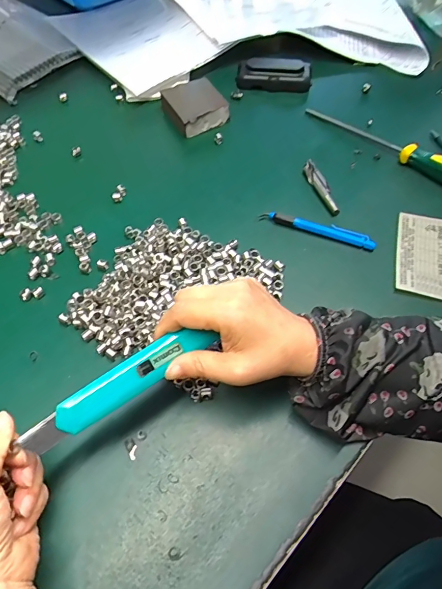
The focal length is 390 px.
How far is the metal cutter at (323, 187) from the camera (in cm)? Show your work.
Edge pixels: (305, 164), (339, 212)
Actual span parallel to the image plane ≈ 6.9 cm
Apparent span = √((339 − 305)² + (212 − 164)²) = 59 px
Depth = focal length × actual span ÷ apparent span = 390 × 6.9 ÷ 59 = 45.6 cm
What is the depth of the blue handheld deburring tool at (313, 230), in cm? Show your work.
Edge pixels: (263, 213), (376, 246)
Actual span parallel to the image plane ≈ 12.6 cm
Apparent span = √((376 − 263)² + (246 − 213)²) = 118 px
Depth = focal length × actual span ÷ apparent span = 390 × 12.6 ÷ 118 = 41.6 cm
